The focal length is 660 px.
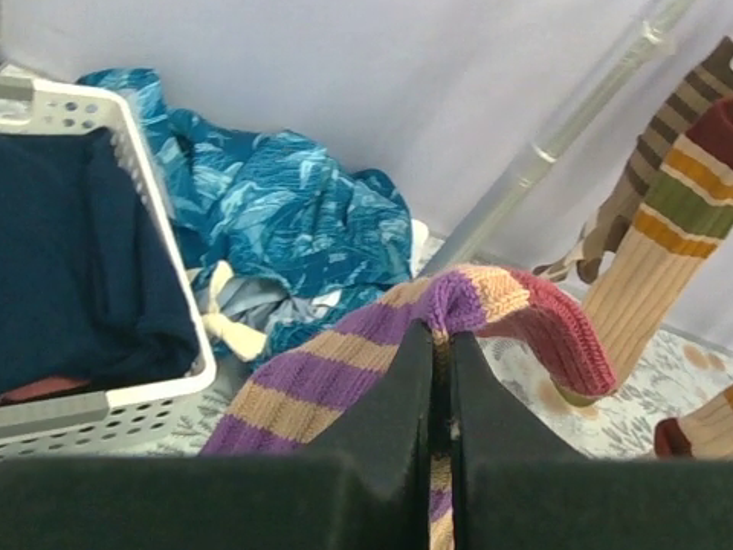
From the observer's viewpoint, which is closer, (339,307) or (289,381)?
(289,381)

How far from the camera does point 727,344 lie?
0.881 metres

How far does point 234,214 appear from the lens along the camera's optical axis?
0.589 m

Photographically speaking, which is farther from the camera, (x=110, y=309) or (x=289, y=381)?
(x=110, y=309)

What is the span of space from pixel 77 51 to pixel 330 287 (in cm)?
35.0

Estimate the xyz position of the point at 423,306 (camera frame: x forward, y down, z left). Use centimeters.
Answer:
(14.2, 0.7, -1.3)

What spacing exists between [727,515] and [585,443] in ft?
2.152

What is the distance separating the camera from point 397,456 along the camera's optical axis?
77 mm

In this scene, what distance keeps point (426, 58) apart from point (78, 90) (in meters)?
0.307

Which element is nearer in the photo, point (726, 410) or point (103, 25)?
point (726, 410)

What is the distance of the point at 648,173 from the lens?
501 millimetres

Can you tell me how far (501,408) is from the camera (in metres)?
0.093

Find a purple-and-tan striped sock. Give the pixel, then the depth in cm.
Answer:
[324,373], 15.4 cm

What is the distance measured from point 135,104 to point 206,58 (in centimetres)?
8.2

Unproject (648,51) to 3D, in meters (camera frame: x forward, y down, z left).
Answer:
(0.374, -0.136, -0.171)

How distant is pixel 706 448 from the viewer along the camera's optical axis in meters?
0.416

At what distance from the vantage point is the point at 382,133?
69.7cm

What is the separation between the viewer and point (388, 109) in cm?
67.7
